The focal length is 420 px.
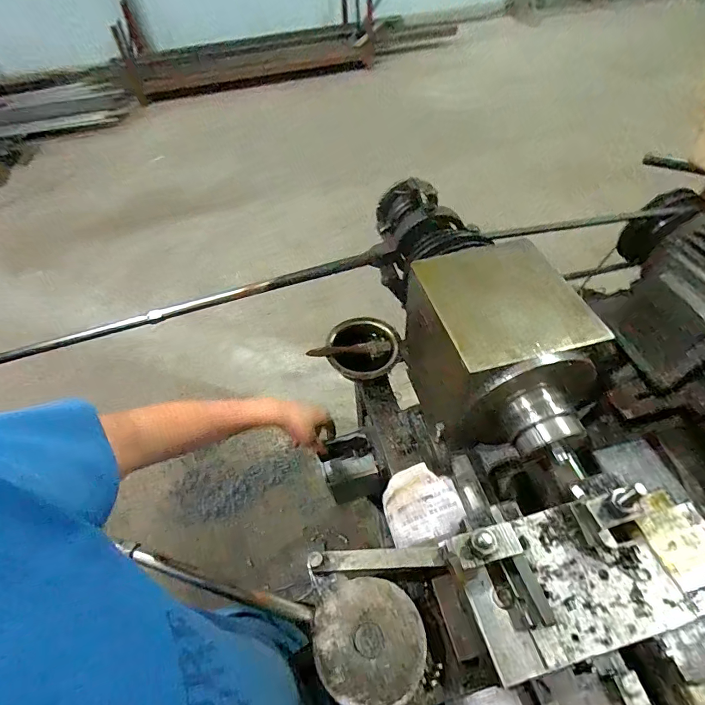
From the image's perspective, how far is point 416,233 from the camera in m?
0.62

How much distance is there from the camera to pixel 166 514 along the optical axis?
1.34 m

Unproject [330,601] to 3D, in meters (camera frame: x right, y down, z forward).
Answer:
(-0.021, 0.236, 0.397)

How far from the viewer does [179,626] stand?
0.28m

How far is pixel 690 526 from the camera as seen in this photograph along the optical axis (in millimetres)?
431

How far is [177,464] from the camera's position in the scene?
144.9 cm

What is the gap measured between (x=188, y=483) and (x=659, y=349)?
1382 mm

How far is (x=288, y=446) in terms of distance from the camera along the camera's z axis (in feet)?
4.89

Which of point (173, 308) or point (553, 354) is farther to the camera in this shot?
point (173, 308)

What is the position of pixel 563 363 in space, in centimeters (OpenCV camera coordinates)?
(20.5, 1.0, 40.6)

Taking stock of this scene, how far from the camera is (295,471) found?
1433mm

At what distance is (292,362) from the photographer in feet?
5.66

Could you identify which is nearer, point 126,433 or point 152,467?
point 126,433

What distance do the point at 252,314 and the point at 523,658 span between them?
167.7 cm

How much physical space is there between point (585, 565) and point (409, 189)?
546 mm

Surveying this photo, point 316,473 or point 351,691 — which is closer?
point 351,691

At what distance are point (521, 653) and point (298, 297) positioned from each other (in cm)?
161.3

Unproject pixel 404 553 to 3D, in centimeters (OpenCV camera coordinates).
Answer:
(5.1, 19.8, 41.2)

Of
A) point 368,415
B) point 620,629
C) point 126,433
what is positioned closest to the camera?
point 620,629

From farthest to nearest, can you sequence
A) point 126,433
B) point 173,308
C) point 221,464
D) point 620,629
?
point 221,464
point 173,308
point 126,433
point 620,629

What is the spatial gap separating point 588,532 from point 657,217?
1.684 ft

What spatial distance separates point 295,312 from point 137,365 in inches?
28.90

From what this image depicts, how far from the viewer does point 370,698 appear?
349mm
